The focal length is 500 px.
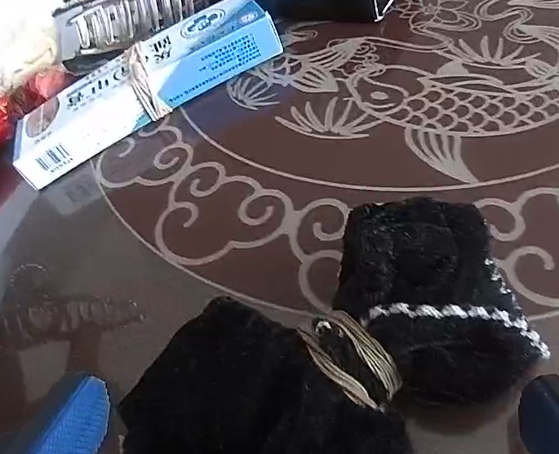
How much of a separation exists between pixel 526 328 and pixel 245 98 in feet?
0.527

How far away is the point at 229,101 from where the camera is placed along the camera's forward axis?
0.223 metres

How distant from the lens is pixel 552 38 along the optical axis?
0.188m

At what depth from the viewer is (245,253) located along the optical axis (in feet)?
0.561

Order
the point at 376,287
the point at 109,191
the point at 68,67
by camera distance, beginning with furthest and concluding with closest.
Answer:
the point at 68,67 > the point at 109,191 > the point at 376,287

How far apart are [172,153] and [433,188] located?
113 mm

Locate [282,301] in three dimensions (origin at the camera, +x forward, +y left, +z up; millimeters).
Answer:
(156, -1, -23)

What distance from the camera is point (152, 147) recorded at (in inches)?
8.74

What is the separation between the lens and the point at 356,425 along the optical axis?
99 millimetres

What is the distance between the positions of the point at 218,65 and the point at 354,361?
0.159 meters

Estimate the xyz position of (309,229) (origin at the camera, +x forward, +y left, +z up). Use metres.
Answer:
(0.168, -0.010, -0.001)

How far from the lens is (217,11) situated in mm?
229

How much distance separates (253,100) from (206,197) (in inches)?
2.11

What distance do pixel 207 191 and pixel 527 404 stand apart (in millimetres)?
137

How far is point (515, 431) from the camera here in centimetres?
11.1

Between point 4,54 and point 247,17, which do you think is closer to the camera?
point 247,17

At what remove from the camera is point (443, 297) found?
0.105m

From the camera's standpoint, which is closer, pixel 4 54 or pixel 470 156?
pixel 470 156

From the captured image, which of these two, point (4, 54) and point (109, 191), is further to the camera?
point (4, 54)

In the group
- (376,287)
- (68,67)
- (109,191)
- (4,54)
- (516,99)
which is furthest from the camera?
(4,54)

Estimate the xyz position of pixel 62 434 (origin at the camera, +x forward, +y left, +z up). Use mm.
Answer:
(88, 44, -41)

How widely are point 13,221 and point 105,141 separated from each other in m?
0.063

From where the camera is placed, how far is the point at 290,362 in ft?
0.354
